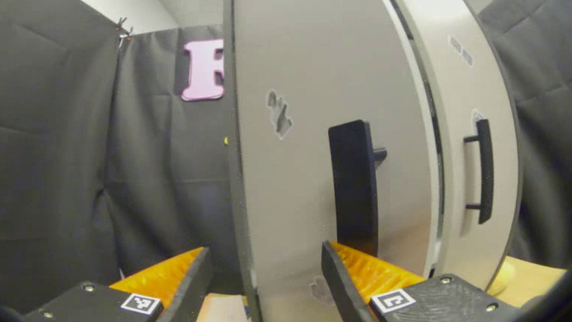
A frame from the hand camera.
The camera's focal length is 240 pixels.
The real-world distance between point (109,183) and point (86,89) is approximately 0.440 m.
Along the camera's viewing axis, point (110,211) is 0.735 m out.
The Euclidean distance from point (249,39) to point (191,67) measures 0.682 m.
